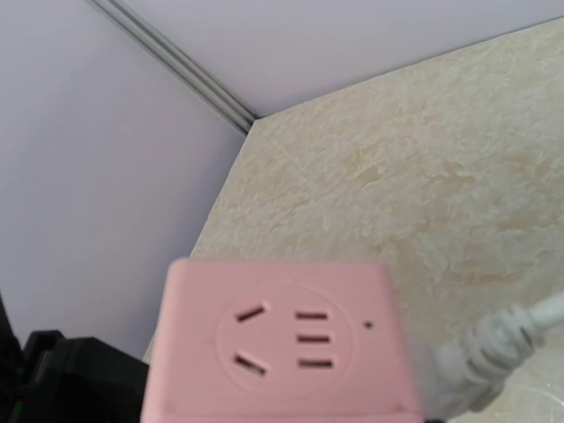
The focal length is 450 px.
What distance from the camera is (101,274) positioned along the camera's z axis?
685 mm

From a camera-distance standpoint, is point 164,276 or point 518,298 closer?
point 518,298

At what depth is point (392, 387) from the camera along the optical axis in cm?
9.4

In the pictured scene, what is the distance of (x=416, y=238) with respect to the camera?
43.4 cm

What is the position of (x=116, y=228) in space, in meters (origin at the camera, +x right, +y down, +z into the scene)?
(-0.262, 0.027, 0.709)

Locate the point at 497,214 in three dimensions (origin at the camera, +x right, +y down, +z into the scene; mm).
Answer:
(199, 2, 382)

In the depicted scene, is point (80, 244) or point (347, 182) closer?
point (347, 182)

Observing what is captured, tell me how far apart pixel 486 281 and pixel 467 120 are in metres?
0.201

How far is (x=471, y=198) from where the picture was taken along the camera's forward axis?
0.412 meters

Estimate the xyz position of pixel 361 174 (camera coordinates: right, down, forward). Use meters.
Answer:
(0.104, -0.046, 0.547)

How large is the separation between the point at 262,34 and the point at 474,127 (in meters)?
0.376

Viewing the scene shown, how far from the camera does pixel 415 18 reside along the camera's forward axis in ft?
1.787

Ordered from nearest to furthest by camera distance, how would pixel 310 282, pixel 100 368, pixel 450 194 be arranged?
pixel 310 282, pixel 100 368, pixel 450 194

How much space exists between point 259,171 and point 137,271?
0.263 metres

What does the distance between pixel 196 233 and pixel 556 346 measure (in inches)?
24.80

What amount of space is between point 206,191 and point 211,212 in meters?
0.074

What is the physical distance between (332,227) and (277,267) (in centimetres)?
41.6

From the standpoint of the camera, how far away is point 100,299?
678 mm

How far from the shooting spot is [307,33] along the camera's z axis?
2.104ft

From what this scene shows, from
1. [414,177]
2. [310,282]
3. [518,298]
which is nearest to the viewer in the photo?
[310,282]

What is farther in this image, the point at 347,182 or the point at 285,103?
the point at 285,103

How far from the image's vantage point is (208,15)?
0.687 metres

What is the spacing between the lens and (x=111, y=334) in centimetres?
68.3
